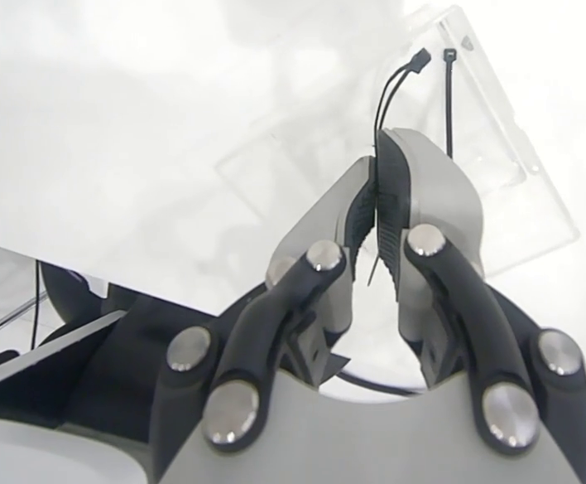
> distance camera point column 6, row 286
131.9 centimetres from the camera.
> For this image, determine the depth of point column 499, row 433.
5.6 centimetres, roughly.
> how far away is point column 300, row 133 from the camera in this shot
Roughly 16.3 centimetres from the viewpoint.
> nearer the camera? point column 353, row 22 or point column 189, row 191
Point column 353, row 22 is the nearer one.
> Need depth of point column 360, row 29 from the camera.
Roughly 12.9 centimetres.
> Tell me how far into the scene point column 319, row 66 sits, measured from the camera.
Roughly 14.2 centimetres from the viewpoint.
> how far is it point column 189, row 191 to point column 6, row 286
Around 134.9 centimetres.
